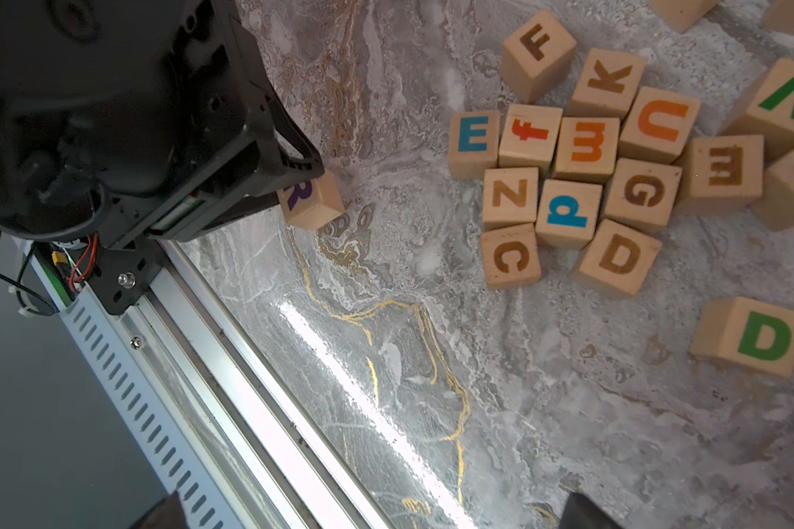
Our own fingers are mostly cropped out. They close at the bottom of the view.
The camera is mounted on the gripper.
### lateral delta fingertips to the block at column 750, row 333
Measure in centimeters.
18.3 centimeters to the right.

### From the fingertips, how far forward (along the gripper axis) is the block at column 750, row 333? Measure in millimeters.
96 millimeters along the approach axis.

